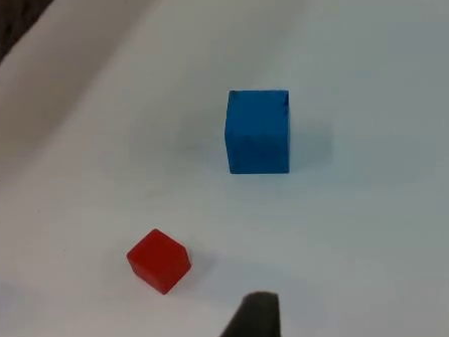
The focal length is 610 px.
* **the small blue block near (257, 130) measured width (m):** 0.05
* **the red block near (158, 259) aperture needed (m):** 0.04
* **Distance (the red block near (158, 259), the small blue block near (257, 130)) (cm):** 12
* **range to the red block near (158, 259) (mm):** 427
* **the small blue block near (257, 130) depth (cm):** 47
